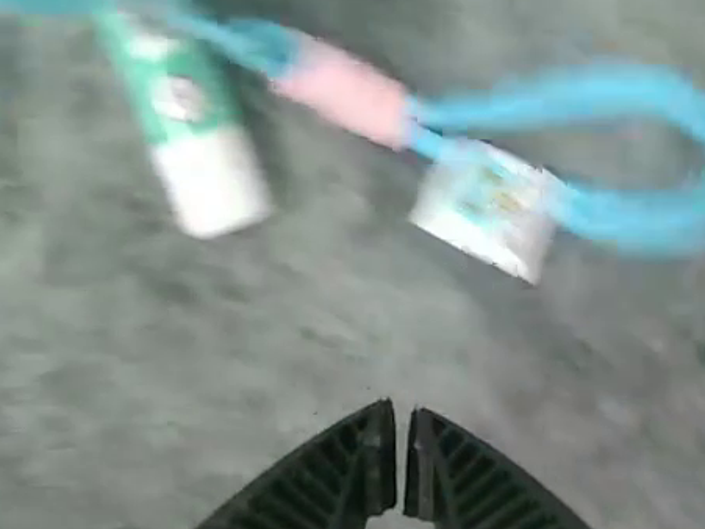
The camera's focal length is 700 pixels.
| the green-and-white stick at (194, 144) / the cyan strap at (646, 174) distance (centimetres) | 11.4 |
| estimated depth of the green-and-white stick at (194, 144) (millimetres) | 156 |
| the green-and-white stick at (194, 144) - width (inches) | 0.9 |
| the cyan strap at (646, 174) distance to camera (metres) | 0.189 |
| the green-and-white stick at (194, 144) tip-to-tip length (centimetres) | 5.3 |
